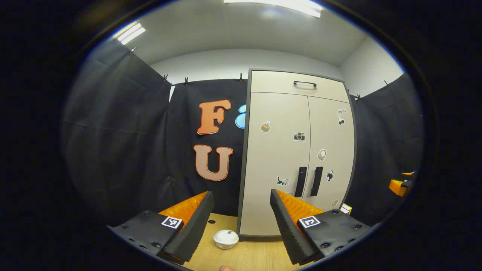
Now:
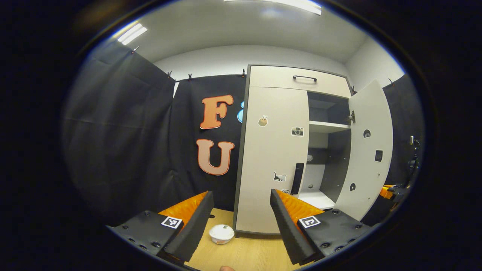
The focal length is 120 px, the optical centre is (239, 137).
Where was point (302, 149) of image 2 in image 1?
[304, 154]
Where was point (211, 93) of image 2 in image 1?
[208, 98]
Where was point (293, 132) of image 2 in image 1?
[295, 137]
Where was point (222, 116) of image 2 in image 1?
[220, 121]
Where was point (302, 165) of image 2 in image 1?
[305, 168]
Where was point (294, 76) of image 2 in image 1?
[295, 82]
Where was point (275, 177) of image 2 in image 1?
[279, 181]
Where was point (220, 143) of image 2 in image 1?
[218, 149]
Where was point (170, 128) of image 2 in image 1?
[167, 133]
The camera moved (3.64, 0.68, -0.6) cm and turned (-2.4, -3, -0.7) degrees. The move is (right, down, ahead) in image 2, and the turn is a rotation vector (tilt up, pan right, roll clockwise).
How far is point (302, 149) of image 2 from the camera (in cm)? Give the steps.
In image 1: (304, 154)
Lens distortion: too large to triangulate
Estimated depth: about 42.6 cm
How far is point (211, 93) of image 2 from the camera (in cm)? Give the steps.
In image 1: (208, 98)
Lens distortion: too large to triangulate
Estimated depth: about 106.2 cm
